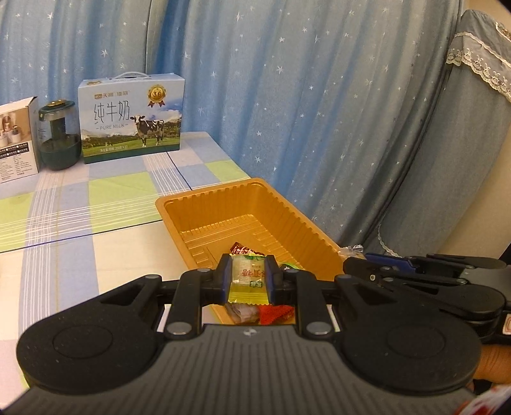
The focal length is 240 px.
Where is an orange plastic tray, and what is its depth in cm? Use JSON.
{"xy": [247, 212], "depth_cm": 47.2}
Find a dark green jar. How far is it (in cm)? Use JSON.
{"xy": [59, 141], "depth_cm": 44.2}
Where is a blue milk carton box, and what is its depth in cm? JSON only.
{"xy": [132, 116], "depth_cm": 51.4}
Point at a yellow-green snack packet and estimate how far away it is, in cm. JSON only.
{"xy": [247, 282], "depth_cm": 13.4}
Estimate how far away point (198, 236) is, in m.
0.400
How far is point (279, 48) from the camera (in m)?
0.703
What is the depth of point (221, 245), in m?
0.397
